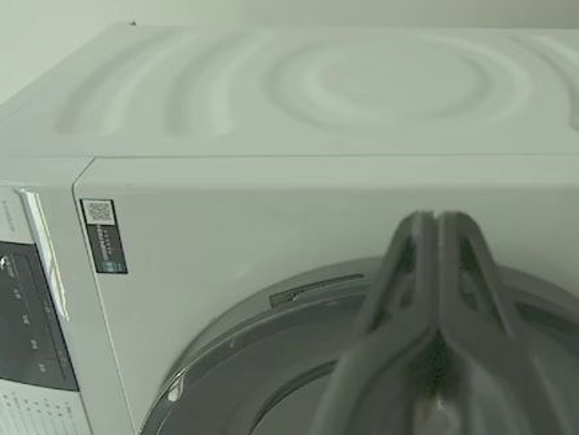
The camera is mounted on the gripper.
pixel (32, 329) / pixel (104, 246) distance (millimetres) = 110
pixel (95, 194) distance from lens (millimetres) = 503
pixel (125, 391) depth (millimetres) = 597
